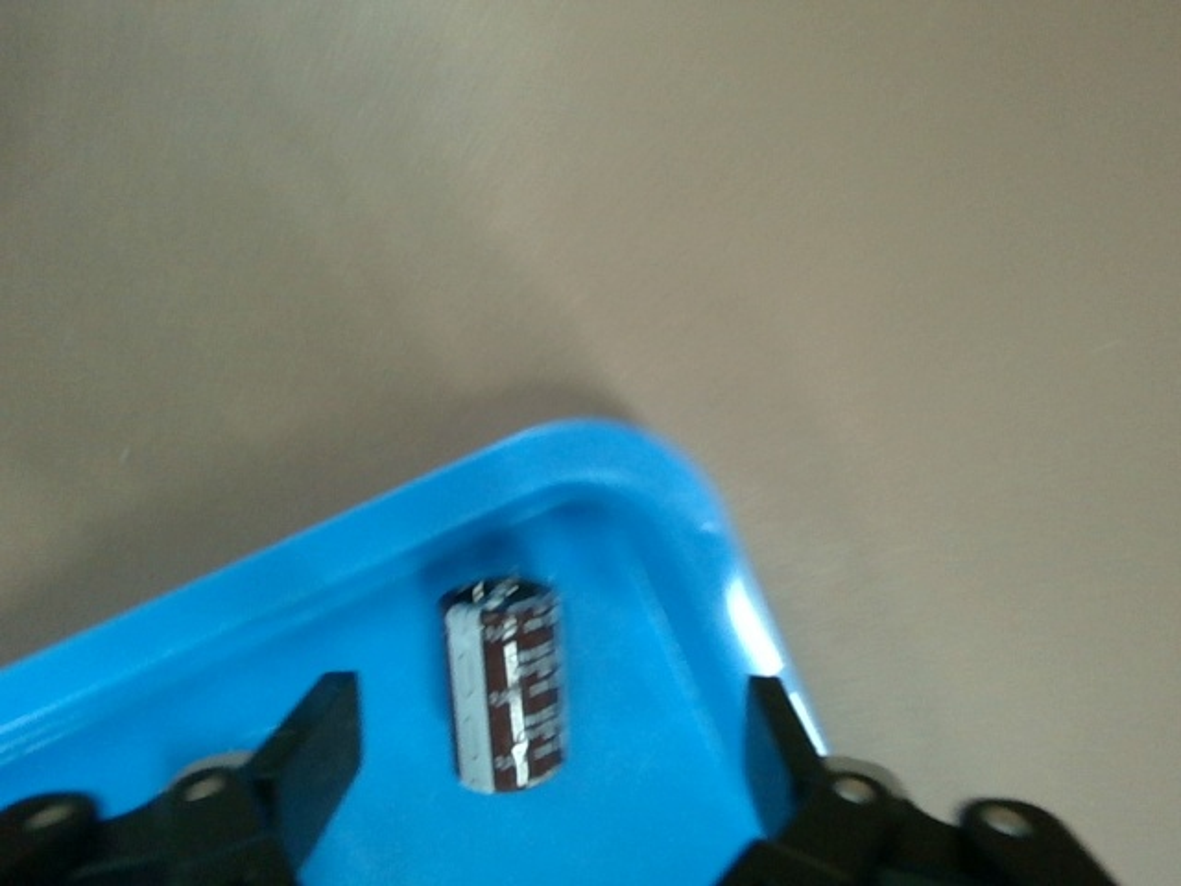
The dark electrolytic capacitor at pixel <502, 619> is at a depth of 18.0 cm.
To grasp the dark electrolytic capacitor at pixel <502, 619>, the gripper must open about 2.8 cm.
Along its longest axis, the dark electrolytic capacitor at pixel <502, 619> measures 5.5 cm.
